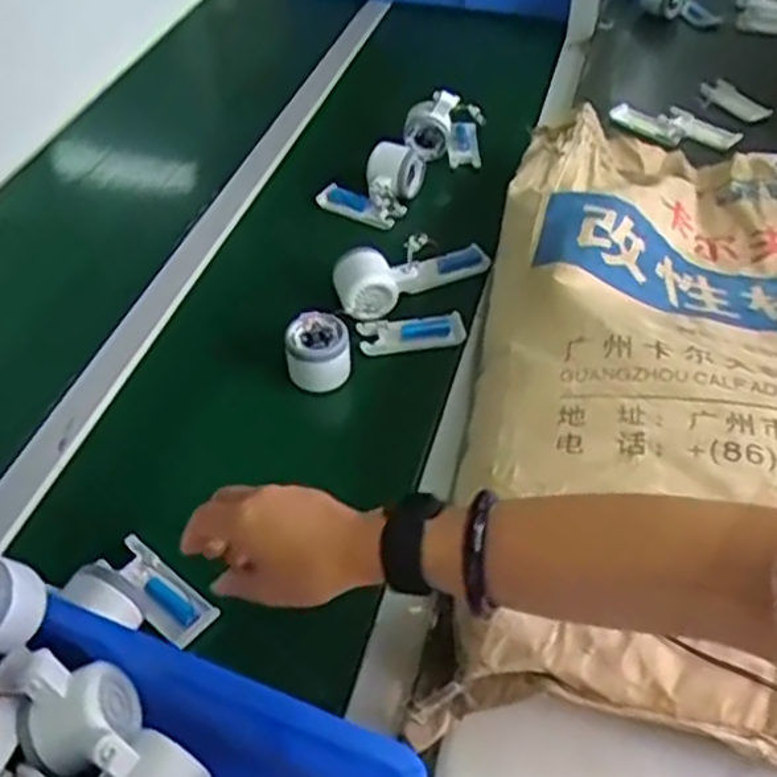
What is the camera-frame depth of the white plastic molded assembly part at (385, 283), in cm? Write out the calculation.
Opposite edges: (341, 306), (478, 246)
Actual span across the line of sight ≈ 15.7 cm
Apparent span = √((478 − 341)² + (306 − 246)²) = 150 px
Focal length ≈ 820 px
Distance from the camera = focal length × actual span ÷ apparent span = 820 × 15.7 ÷ 150 = 85.8 cm
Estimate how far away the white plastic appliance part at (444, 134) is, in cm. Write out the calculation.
Opposite edges: (404, 123), (485, 123)
Actual span across the line of sight ≈ 10.3 cm
Apparent span = 485 − 404 = 81 px
Distance from the camera = focal length × actual span ÷ apparent span = 820 × 10.3 ÷ 81 = 104.3 cm
